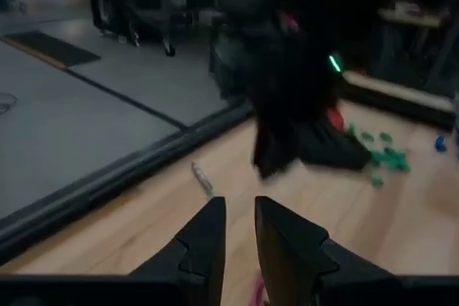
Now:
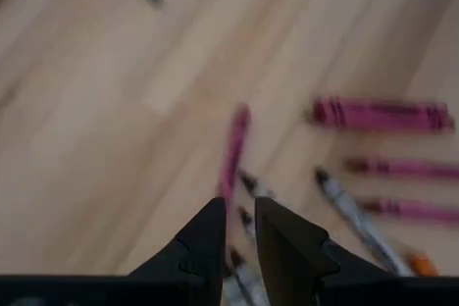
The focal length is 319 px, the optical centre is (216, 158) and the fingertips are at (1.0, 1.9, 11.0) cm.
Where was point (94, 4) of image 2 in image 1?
[184, 199]
